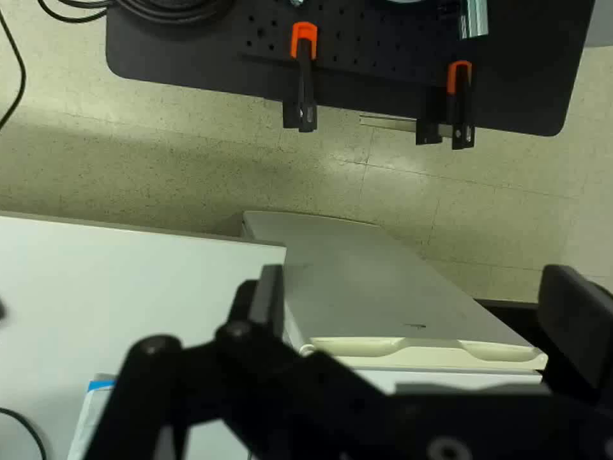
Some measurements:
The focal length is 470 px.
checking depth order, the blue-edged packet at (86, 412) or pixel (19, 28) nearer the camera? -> the blue-edged packet at (86, 412)
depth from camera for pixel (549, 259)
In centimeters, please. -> 201.2 cm
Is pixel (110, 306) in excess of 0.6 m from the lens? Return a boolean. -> true
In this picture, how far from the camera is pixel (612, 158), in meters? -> 1.938 m
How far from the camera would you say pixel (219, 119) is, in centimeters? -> 156.2 cm
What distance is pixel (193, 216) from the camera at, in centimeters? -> 163.8 cm
